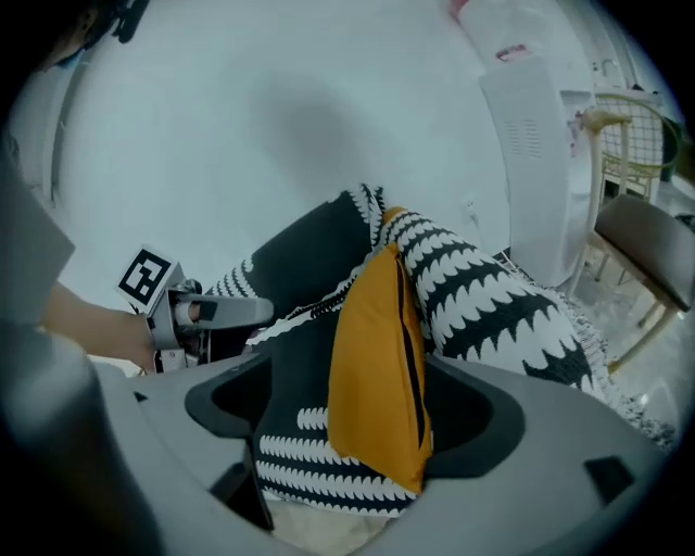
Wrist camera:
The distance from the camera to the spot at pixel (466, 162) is 17 in.
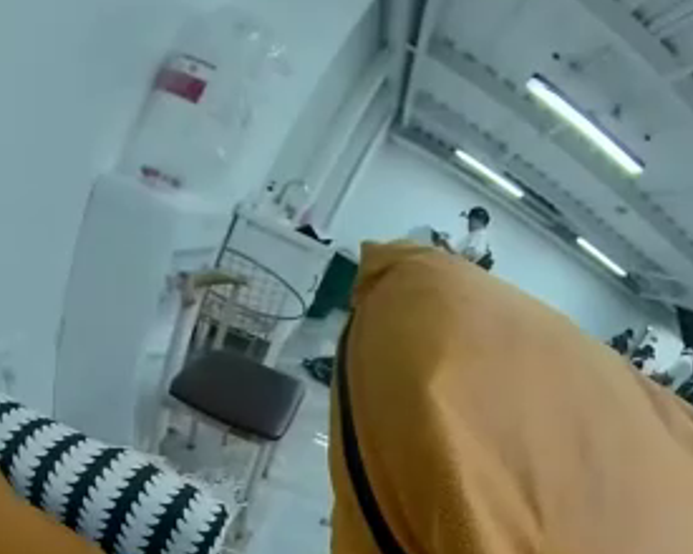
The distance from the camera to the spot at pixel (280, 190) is 105 in.
